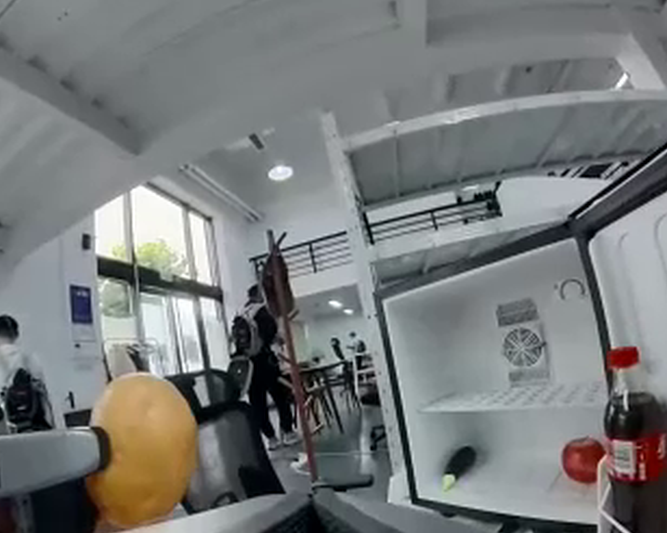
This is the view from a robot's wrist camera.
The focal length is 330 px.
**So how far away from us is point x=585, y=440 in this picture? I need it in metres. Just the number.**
0.45

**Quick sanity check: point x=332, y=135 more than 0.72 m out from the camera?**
Yes.

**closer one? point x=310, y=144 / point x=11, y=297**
point x=11, y=297

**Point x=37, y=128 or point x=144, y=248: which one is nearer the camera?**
point x=37, y=128

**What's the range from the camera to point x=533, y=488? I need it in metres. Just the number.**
0.46

